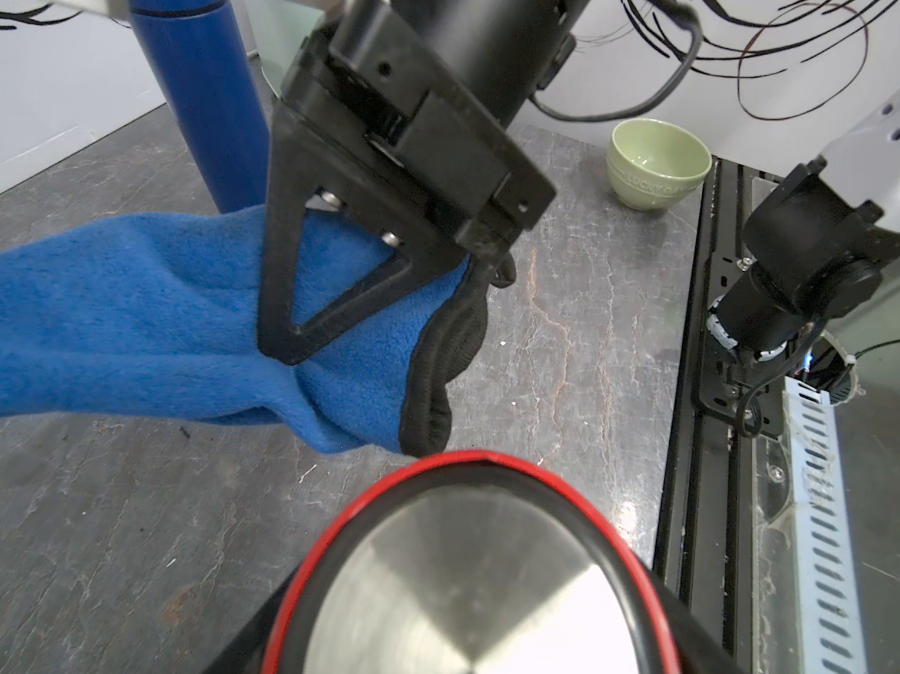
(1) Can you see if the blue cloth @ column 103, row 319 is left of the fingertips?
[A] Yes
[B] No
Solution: [A] Yes
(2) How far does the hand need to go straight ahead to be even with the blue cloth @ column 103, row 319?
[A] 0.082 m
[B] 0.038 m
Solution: [B] 0.038 m
